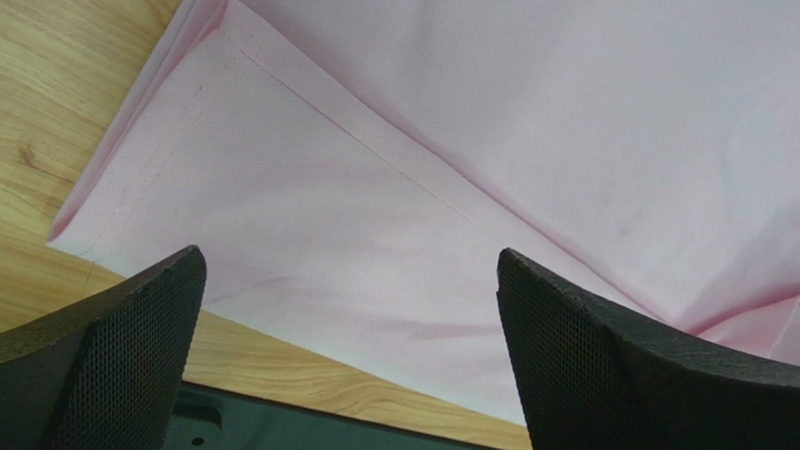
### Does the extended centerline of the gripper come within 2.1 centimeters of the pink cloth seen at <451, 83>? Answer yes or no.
No

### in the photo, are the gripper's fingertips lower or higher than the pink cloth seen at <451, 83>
The gripper's fingertips are lower in the photo.

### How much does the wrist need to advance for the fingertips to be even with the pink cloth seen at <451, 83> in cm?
9.8 centimeters in the pointing direction.

